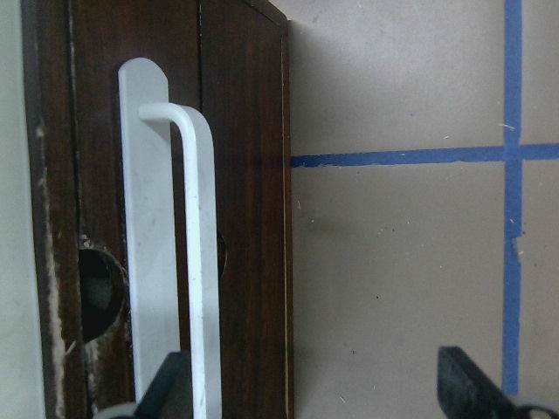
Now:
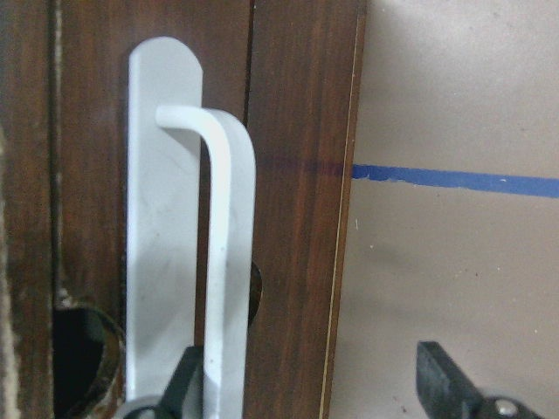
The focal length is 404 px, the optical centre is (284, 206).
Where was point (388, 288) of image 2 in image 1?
[329, 253]
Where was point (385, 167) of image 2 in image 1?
[316, 155]
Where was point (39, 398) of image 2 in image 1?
[73, 312]
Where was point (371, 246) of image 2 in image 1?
[312, 221]
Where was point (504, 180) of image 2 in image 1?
[403, 154]
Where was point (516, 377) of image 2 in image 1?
[431, 305]
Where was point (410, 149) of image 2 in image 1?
[333, 139]
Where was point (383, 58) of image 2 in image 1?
[305, 70]
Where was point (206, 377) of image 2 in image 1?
[191, 292]
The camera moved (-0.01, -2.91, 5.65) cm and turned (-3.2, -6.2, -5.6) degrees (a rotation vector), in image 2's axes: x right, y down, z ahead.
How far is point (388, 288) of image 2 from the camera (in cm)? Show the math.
Same point in image 1: (329, 253)
Lens distortion: small
With the camera's turn undone = (329, 253) rotated by (3.2, 6.2, 5.6) degrees = (370, 237)
Disparity in y = 237 - 288 = -51 px
Pixels from centre = 237 - 206 = 31 px
Depth = (focal length · move down - pixels from centre · move ahead) / disparity = (404 · (-2.91) - 31 · 5.65) / (-51) = (-1175.64 - 175.15) / (-51) = -1350.79 / (-51) = 26.5 cm
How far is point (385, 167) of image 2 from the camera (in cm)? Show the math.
Same point in image 1: (316, 155)
Lens distortion: small
With the camera's turn undone = (316, 155) rotated by (3.2, 6.2, 5.6) degrees = (367, 137)
Disparity in y = 137 - 167 = -30 px
Pixels from centre = 137 - 206 = -69 px
Depth = (focal length · move down - pixels from centre · move ahead) / disparity = (404 · (-2.91) - (-69) · 5.65) / (-30) = (-1175.64 - (-389.85)) / (-30) = -785.79 / (-30) = 26.2 cm
